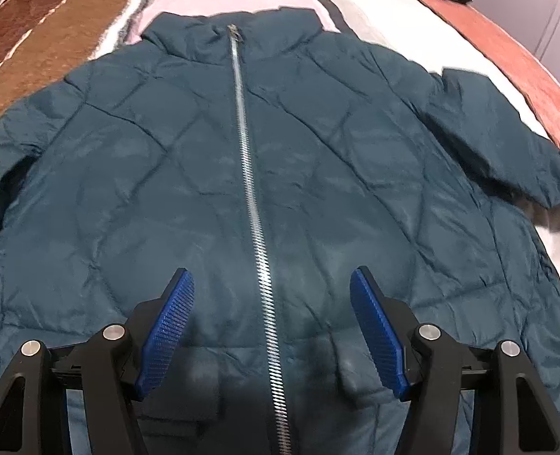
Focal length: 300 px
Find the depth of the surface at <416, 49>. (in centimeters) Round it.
38 centimeters

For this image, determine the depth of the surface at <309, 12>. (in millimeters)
364 millimeters

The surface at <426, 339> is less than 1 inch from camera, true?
no

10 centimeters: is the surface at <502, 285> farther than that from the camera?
yes

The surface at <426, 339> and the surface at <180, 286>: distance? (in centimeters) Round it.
8 centimeters

